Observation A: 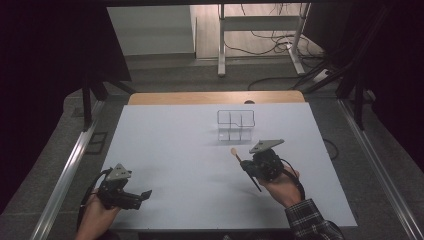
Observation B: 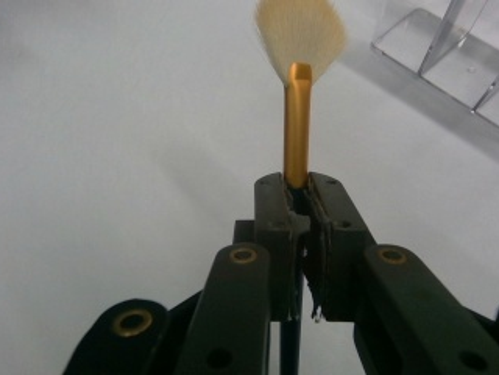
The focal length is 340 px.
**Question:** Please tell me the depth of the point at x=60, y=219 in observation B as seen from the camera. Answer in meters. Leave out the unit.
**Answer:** 0.207

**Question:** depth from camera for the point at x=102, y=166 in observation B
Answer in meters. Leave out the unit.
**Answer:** 0.220

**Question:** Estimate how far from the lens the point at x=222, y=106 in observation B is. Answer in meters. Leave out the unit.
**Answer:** 0.230

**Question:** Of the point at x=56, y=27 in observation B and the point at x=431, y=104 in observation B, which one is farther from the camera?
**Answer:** point at x=56, y=27 in observation B

